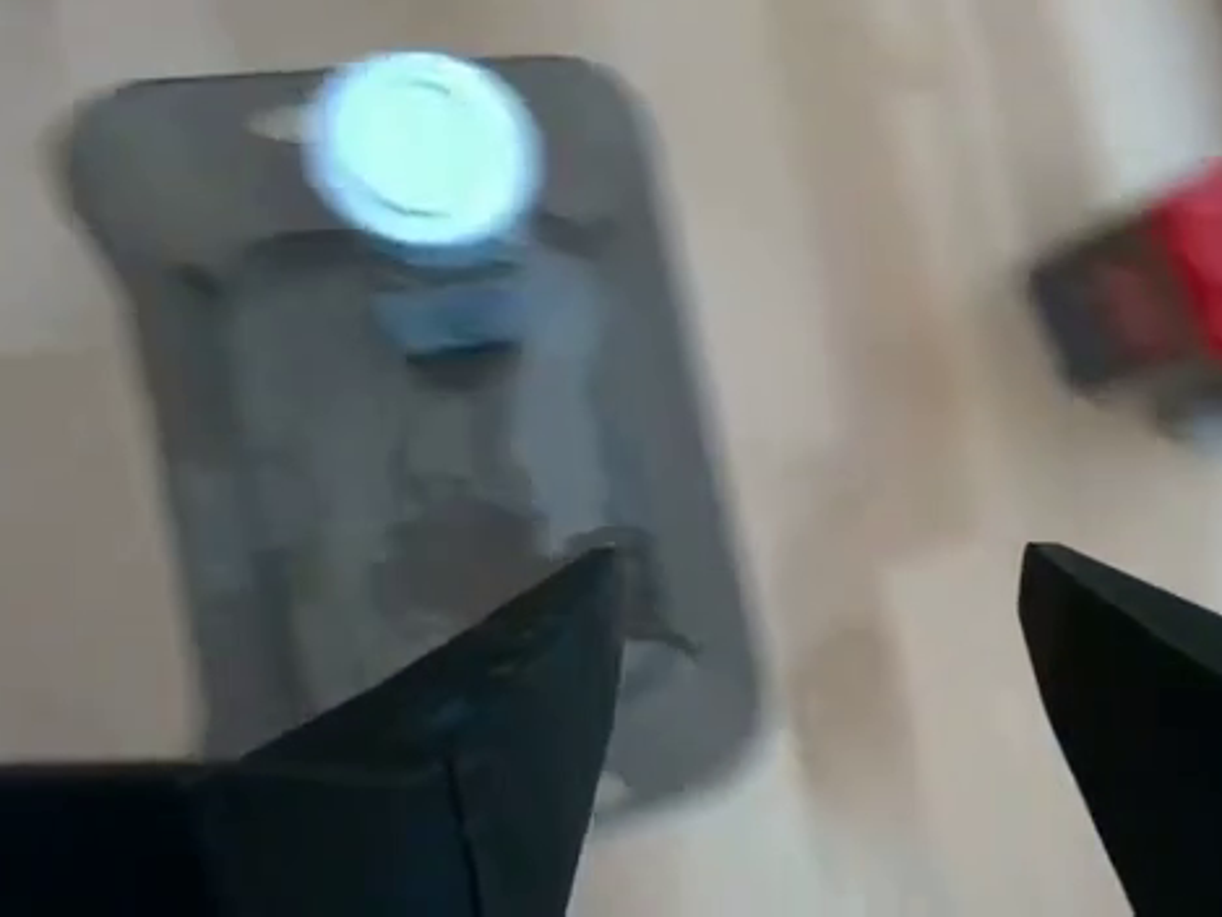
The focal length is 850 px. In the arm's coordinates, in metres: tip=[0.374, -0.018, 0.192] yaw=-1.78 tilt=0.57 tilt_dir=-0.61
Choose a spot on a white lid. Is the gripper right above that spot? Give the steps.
White lid: pixel (423, 147)
Where the gripper would land: (632, 585)
Gap right in the picture: about -0.061 m
Gap up in the picture: about 0.092 m
Picture right, in the arm's axes = (cos(yaw), sin(yaw)) = (cos(-1.78), sin(-1.78)) = (-0.208, -0.978)
Picture up, in the arm's axes = (-sin(yaw), cos(yaw)) = (0.978, -0.208)
Move = gap right * picture right + gap up * picture up = -0.061 * (-0.208, -0.978) + 0.092 * (0.978, -0.208) = (0.103, 0.041) m
Goal = tip + move = (0.374, -0.018) + (0.103, 0.041) = (0.477, 0.023) m
Distance to move = sqrt(0.103^2 + 0.041^2) = 0.111 m
Lined up (within 0.02 m)? 0.111 >= 0.02, so no
